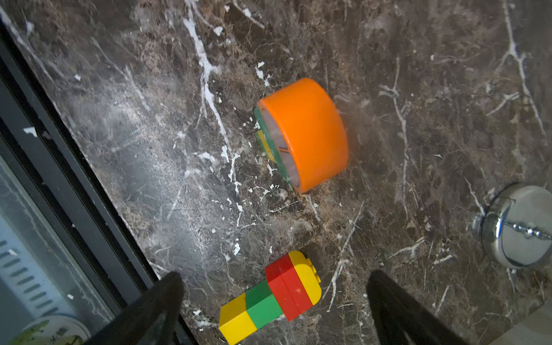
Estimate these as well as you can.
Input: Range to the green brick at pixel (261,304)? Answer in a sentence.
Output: It's about 24.6 cm away.
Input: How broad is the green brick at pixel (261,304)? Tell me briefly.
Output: Approximately 3.8 cm.
